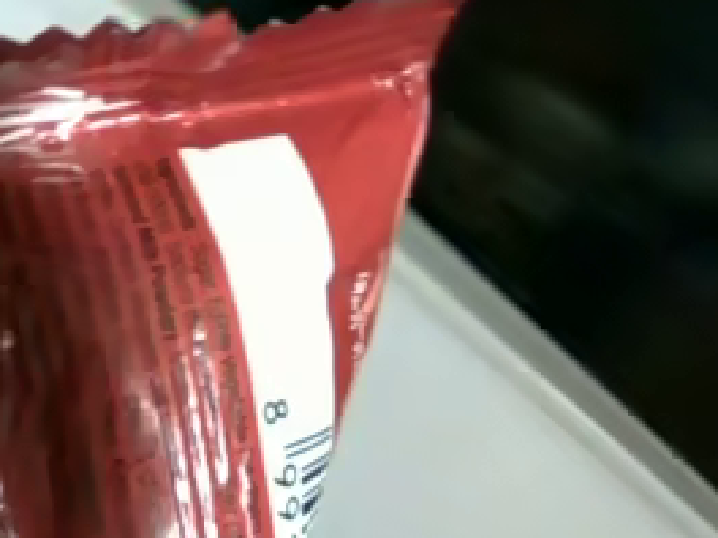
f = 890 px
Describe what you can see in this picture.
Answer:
A shiny red packet with small dark print and part of a barcode on a white patch is seen close up, with a pale surface and a dark area behind it.
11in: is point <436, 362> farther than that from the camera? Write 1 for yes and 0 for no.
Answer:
1
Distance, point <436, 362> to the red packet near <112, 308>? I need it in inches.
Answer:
Around 21.8in.
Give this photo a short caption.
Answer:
Close-up of a shiny red wrapper
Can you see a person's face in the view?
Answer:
No, there is no face in view.
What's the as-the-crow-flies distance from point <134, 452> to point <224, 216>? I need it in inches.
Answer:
Around 0.7in.
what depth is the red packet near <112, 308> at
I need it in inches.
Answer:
Around 2.4in.
